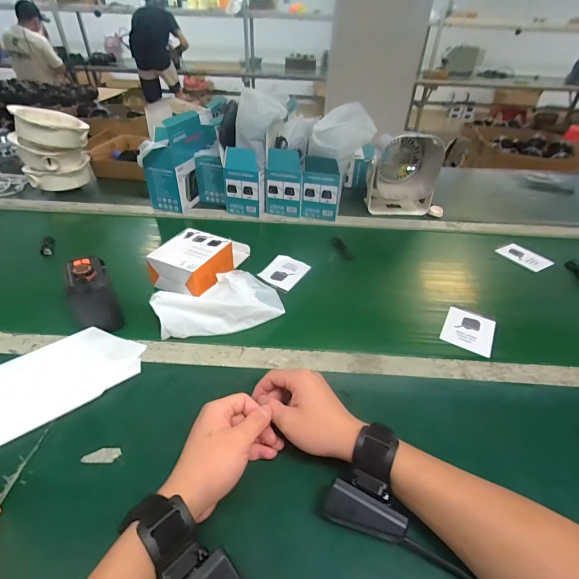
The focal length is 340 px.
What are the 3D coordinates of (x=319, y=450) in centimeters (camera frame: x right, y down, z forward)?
(2.9, 15.6, 32.3)

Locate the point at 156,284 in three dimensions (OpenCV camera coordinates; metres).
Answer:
(-0.233, -0.009, 0.586)

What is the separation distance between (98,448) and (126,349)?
137 mm

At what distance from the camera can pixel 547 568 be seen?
23.5cm

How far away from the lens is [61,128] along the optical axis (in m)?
0.79

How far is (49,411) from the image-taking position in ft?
1.27

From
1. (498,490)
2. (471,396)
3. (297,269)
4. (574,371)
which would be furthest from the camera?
(297,269)

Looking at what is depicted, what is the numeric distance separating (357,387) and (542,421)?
0.702ft

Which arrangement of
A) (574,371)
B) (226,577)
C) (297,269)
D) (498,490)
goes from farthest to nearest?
(297,269) > (574,371) > (498,490) > (226,577)

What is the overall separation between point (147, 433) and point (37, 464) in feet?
0.35

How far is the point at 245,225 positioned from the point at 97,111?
1.73m

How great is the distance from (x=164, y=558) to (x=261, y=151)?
2.347ft

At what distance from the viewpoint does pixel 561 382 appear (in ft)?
1.47

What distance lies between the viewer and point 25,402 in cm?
39.2

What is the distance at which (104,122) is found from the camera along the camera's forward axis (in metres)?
1.90

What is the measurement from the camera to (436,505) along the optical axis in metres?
0.28

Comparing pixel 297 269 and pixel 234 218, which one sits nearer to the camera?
pixel 297 269

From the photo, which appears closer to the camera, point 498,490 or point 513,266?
point 498,490

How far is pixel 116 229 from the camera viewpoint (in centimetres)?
86.4

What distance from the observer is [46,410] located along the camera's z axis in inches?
15.26

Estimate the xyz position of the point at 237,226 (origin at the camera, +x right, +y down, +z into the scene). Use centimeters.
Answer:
(-13.2, -15.9, 85.0)

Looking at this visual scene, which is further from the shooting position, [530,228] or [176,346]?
[530,228]

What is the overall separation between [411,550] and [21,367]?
1.609ft
